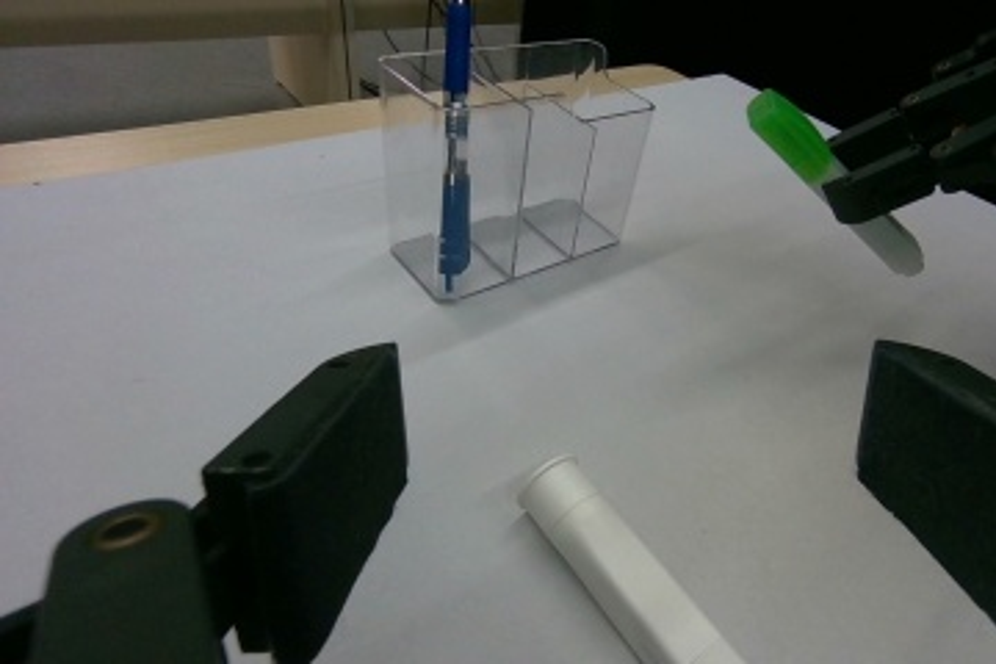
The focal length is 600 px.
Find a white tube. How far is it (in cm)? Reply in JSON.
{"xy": [657, 618], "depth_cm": 17.8}
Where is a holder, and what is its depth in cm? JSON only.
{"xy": [560, 123], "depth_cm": 27.2}
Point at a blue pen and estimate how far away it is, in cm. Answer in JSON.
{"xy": [457, 42], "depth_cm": 27.2}
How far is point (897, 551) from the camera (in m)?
0.234
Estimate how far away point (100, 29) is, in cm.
125.2
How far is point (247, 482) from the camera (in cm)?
6.1
